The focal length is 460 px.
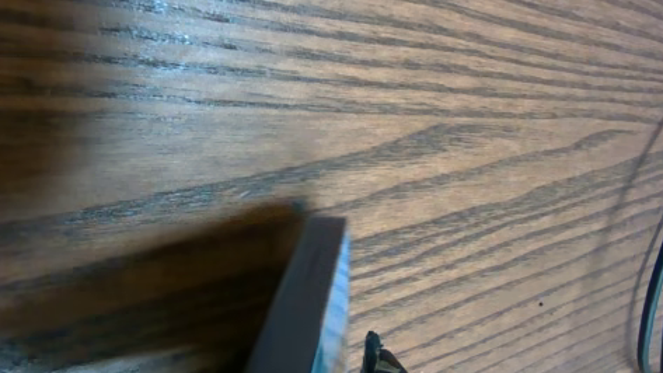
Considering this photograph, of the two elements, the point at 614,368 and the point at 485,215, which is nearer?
the point at 485,215

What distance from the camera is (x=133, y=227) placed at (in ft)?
0.271

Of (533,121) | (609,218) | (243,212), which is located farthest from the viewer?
(609,218)

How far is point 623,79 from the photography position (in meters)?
0.151

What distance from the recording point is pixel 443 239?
128mm

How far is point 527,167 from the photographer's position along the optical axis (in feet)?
0.453

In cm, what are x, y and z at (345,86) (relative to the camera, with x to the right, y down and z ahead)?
(0.3, -2.1, 9.8)

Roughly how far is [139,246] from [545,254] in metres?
0.133

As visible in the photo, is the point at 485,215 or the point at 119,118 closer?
the point at 119,118

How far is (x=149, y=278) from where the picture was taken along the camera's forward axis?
8.7cm

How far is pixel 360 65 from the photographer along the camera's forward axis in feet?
0.322

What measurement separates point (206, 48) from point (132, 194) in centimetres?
2.9

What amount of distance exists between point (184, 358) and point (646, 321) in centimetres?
21.2

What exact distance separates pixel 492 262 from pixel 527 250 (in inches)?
0.66

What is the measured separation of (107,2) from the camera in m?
0.071

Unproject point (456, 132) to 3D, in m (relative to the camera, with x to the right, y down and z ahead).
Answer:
(0.032, -0.014, 0.119)

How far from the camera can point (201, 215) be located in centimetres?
8.9

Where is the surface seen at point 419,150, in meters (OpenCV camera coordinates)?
(0.022, -0.009, 0.114)

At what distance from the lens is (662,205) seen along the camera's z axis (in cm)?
19.4

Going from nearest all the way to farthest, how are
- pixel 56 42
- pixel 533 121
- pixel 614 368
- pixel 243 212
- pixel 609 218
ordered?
pixel 56 42 < pixel 243 212 < pixel 533 121 < pixel 609 218 < pixel 614 368

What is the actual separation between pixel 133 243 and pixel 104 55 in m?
0.033

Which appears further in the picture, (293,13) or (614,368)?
(614,368)

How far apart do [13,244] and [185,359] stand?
4.2 centimetres
